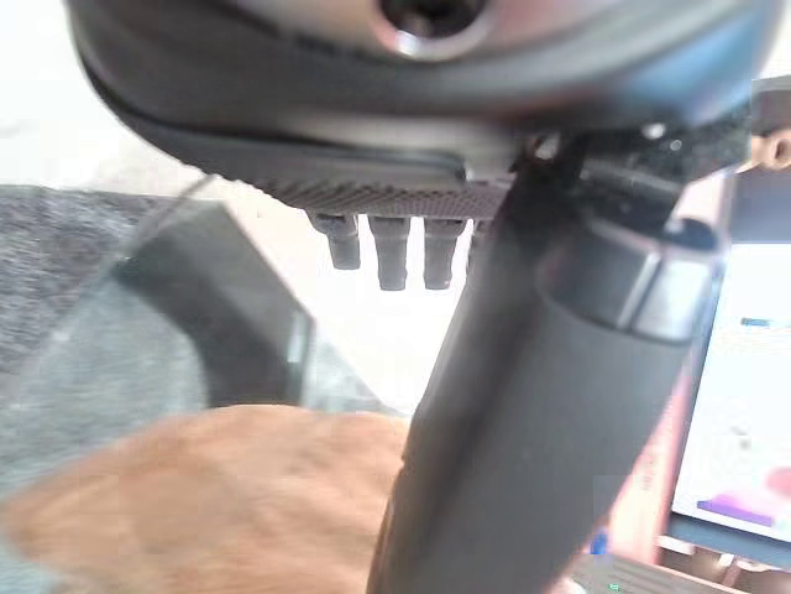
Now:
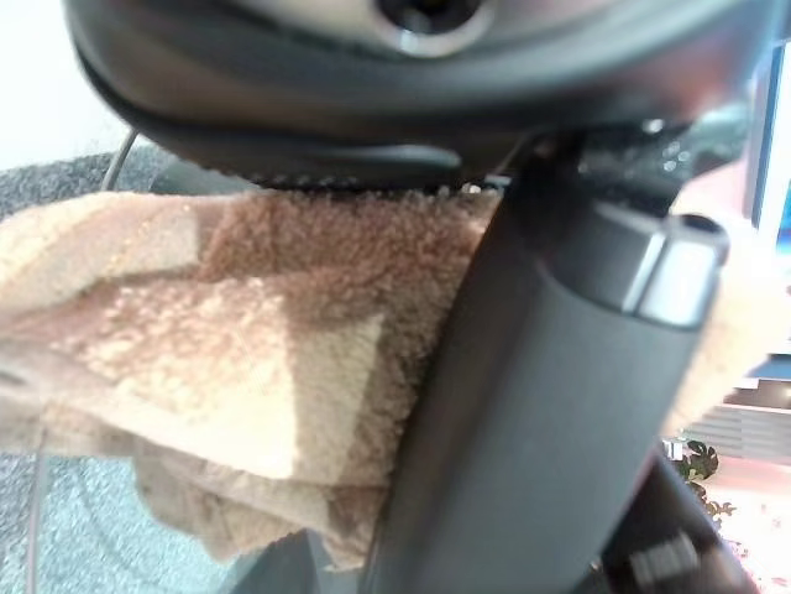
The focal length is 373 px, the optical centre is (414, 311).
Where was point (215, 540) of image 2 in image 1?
out of view
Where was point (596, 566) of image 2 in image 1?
out of view
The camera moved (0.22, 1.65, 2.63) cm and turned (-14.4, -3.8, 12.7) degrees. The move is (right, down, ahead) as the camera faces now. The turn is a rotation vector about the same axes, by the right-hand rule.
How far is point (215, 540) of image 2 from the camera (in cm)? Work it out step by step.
Match in image 1: out of view, so can't triangulate
Depth by eye ≈ 9.8 cm
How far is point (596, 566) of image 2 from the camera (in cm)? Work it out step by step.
Match in image 1: out of view, so can't triangulate
Depth by eye ≈ 7.3 cm
